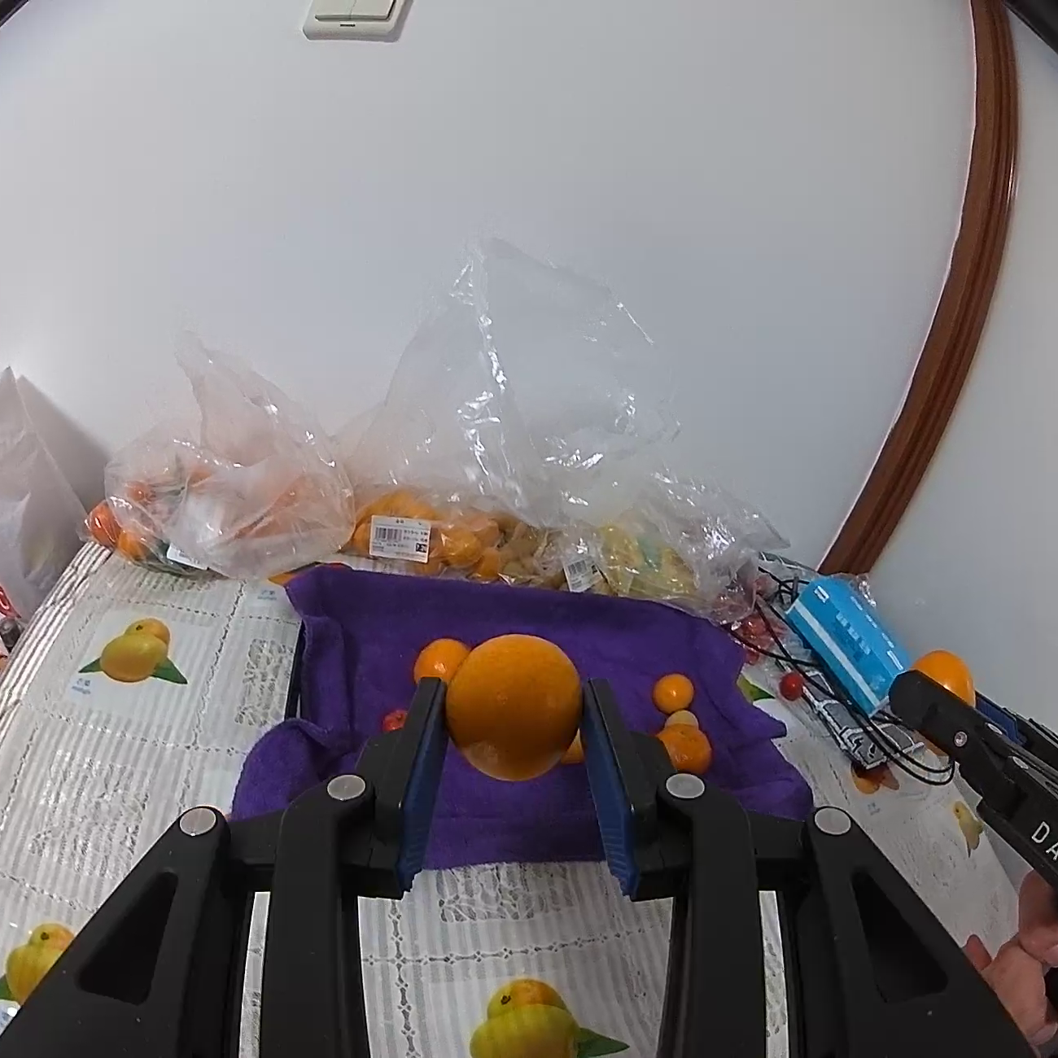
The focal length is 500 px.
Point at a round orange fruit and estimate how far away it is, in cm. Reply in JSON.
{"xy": [514, 692], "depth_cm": 10.5}
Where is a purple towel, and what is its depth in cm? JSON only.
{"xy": [365, 622], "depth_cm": 36.2}
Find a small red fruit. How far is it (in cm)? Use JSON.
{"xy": [790, 684], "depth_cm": 41.8}
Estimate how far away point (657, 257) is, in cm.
41.2
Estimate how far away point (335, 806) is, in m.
0.070
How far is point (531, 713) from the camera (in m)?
0.104
